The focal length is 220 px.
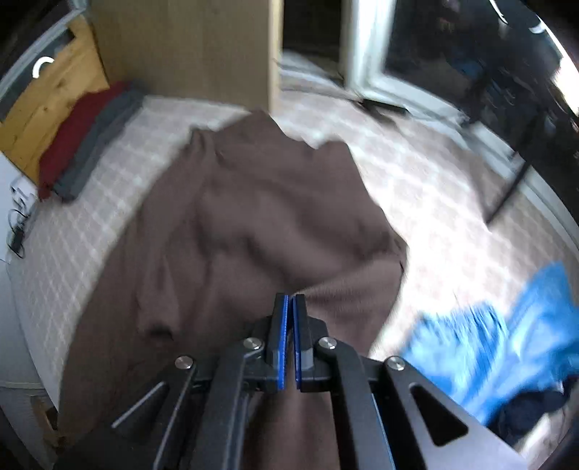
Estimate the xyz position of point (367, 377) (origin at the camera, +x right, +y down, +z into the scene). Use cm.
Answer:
(2.4, 4.3, 5.7)

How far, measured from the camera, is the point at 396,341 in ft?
0.529

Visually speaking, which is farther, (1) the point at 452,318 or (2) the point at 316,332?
(1) the point at 452,318

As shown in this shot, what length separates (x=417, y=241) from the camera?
190 millimetres

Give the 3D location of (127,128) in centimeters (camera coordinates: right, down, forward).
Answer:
(-31.5, -21.8, 30.5)

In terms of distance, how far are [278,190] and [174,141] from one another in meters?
0.198

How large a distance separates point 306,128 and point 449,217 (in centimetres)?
20.0

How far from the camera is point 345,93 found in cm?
27.4

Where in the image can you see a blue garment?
(507, 333)

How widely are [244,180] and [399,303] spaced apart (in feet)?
0.606

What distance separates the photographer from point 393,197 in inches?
8.18

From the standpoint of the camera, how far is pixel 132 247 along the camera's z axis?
0.637 feet

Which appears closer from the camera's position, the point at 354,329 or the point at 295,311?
the point at 295,311

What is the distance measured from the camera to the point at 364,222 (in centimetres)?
18.1

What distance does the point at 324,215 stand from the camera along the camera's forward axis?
7.39 inches

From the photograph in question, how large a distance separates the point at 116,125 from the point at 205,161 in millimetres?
287

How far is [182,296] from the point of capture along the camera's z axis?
177 millimetres

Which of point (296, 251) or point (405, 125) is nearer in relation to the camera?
point (296, 251)
